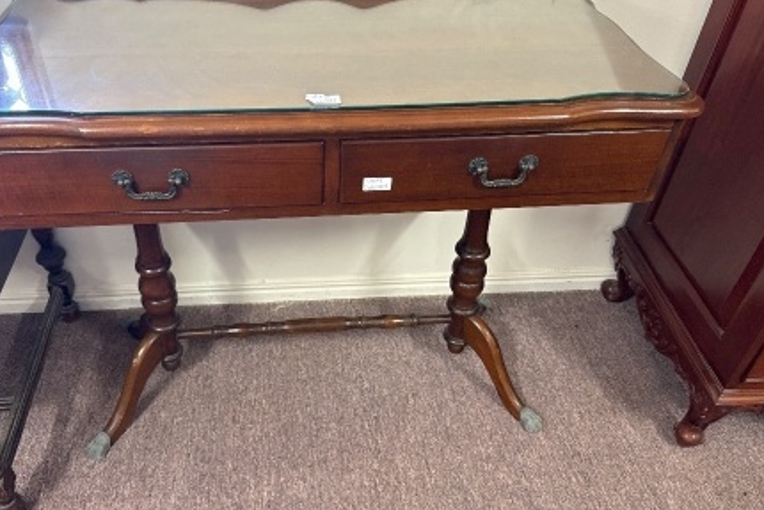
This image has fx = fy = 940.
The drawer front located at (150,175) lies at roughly 4.2 feet from the camera.
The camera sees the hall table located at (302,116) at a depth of 4.0 feet.
